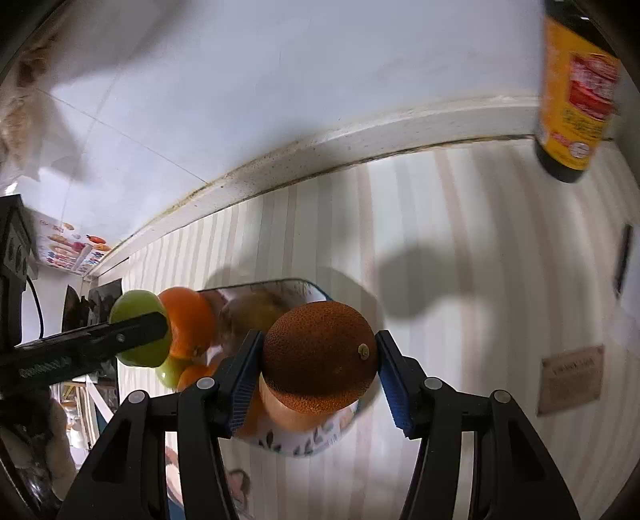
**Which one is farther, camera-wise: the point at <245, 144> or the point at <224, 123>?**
The point at <245, 144>.

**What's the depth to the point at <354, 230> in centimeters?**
~22.2 cm.

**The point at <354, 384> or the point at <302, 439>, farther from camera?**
The point at <302, 439>.

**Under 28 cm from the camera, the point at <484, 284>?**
Yes.

